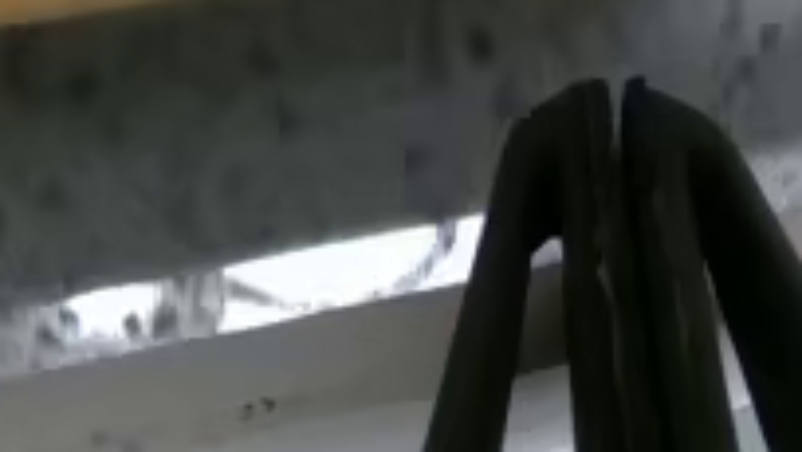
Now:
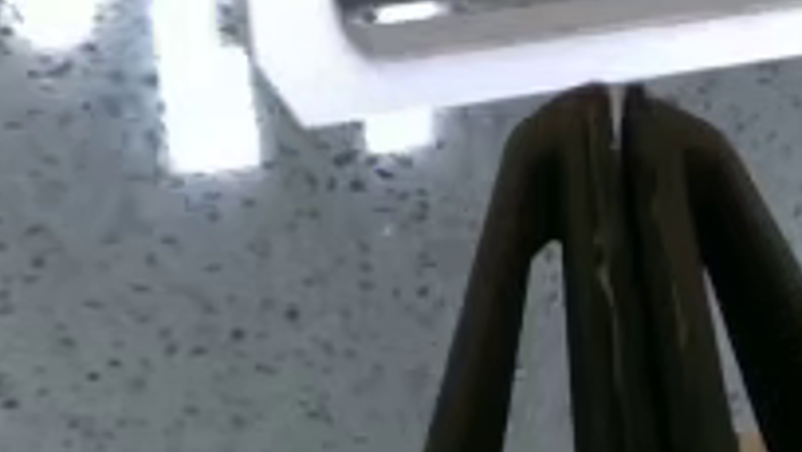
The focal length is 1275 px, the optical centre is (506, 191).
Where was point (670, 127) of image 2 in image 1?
on the gripper
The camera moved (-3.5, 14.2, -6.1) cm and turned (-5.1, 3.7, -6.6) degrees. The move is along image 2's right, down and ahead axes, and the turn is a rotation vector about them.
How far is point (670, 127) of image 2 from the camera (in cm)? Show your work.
In image 1: it moves with the camera, so can't triangulate
Depth by eye: about 11.6 cm
